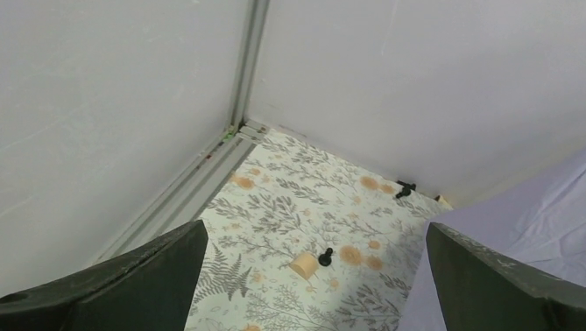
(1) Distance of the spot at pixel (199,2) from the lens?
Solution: Maybe 51.9 cm.
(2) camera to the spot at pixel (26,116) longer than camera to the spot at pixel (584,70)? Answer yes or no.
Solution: no
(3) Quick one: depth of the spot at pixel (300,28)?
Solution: Its depth is about 69.4 cm.
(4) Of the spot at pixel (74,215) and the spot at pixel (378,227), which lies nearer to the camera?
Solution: It's the spot at pixel (74,215).
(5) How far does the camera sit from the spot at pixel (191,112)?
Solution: Roughly 63.6 cm.
